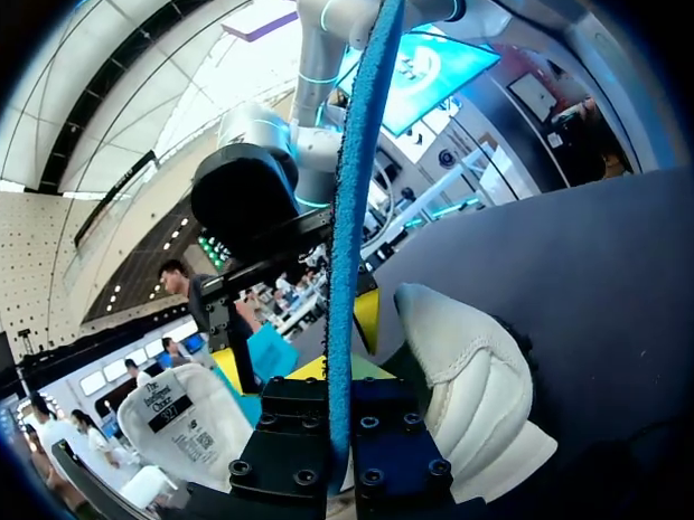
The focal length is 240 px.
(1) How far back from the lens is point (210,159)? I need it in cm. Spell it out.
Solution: thirteen centimetres
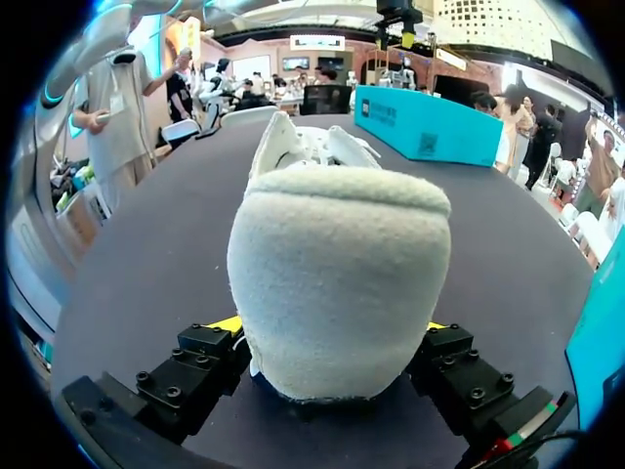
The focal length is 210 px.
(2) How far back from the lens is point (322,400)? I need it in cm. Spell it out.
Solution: six centimetres
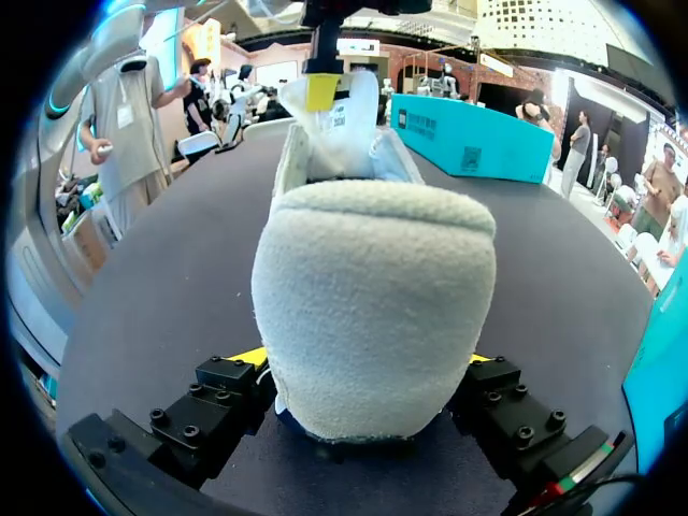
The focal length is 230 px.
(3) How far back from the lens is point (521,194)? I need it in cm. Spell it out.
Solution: thirty-four centimetres
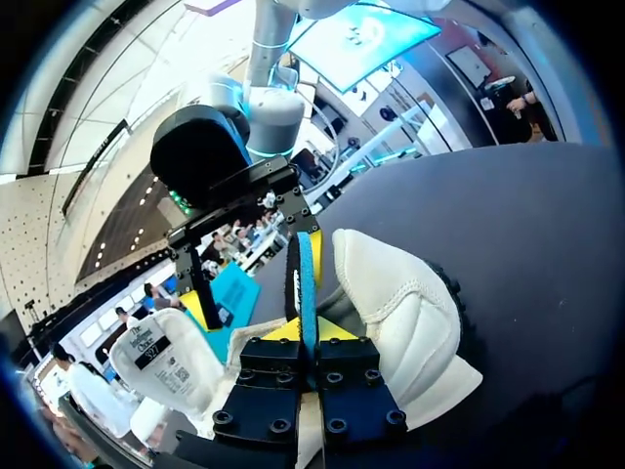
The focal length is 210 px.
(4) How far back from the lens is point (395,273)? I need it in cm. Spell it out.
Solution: eight centimetres
